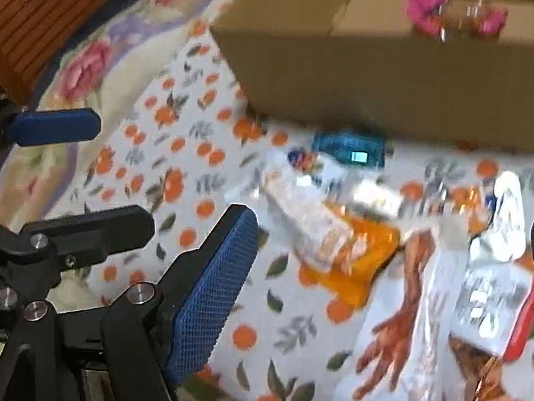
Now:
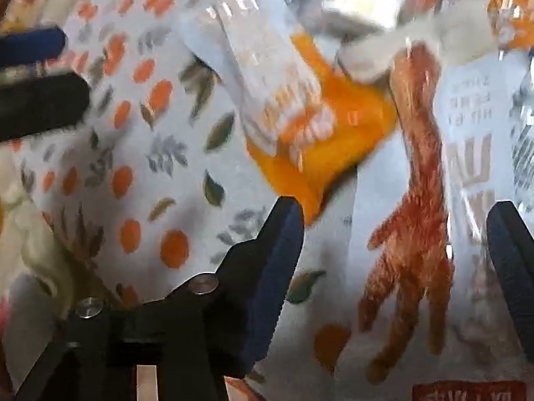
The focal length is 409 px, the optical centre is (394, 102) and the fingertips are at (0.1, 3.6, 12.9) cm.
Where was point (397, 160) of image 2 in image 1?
[398, 289]
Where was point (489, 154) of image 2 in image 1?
[445, 294]
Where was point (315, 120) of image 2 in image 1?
[355, 246]
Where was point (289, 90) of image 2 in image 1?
[336, 232]
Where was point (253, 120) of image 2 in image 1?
[312, 253]
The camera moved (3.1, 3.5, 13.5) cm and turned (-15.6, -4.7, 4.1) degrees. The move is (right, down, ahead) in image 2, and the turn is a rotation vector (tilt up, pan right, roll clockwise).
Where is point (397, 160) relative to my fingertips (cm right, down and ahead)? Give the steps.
Same point in image 1: (398, 289)
Lens distortion: too large to triangulate
Estimated depth ~ 15.9 cm
Right of the camera = (x - centre x) * depth / focal length = (397 - 394) * 15.9 / 409 = 0.1 cm
Down from the camera = (y - centre y) * depth / focal length = (160 - 102) * 15.9 / 409 = 2.3 cm
Offset = (right, down, depth) - fingertips = (0.1, 2.3, 15.9) - (0.1, 3.6, 12.9) = (0.0, -1.3, 3.0) cm
Between the fingers? no
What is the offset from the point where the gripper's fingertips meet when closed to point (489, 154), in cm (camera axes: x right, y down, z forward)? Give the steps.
Same point in image 1: (445, 294)
Lens distortion: too large to triangulate
Estimated depth ~ 13.9 cm
Right of the camera = (x - centre x) * depth / focal length = (489 - 394) * 13.9 / 409 = 3.2 cm
Down from the camera = (y - centre y) * depth / focal length = (154 - 102) * 13.9 / 409 = 1.8 cm
Offset = (right, down, depth) - fingertips = (3.2, 1.8, 13.9) - (0.1, 3.6, 12.9) = (3.1, -1.8, 1.0) cm
Between the fingers? maybe
